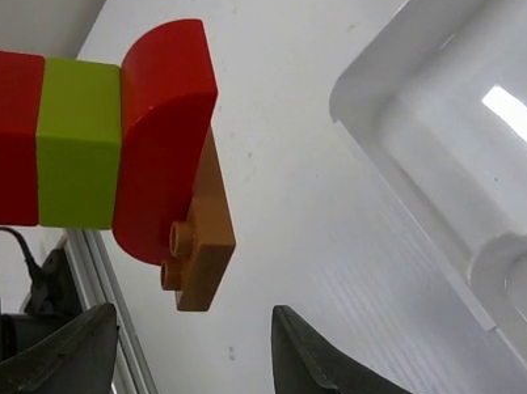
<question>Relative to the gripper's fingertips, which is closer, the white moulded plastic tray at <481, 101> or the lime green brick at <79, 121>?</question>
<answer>the lime green brick</answer>
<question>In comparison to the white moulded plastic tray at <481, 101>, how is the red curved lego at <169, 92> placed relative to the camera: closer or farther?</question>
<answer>closer</answer>
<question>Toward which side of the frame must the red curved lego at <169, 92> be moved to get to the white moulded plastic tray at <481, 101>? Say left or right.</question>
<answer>right</answer>
